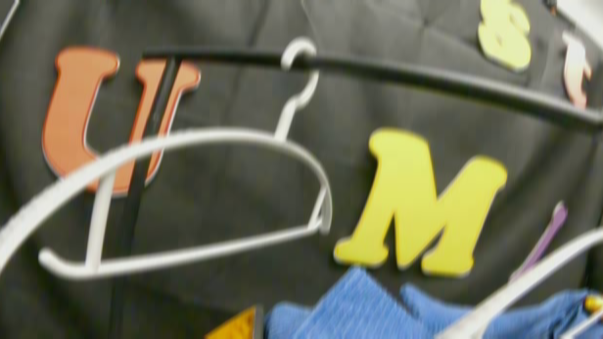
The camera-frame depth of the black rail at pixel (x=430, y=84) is 0.183m.
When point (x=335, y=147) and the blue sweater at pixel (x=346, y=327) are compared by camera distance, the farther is point (x=335, y=147).
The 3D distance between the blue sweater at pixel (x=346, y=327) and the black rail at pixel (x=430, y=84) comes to 0.165m.
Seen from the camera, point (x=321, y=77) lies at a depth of 0.527m.
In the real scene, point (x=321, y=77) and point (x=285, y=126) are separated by 0.335m, point to point.
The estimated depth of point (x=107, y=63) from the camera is 0.441m.
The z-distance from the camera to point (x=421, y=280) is 0.567m.
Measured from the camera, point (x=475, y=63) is 0.566m away.
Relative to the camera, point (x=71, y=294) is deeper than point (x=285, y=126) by 0.229m.
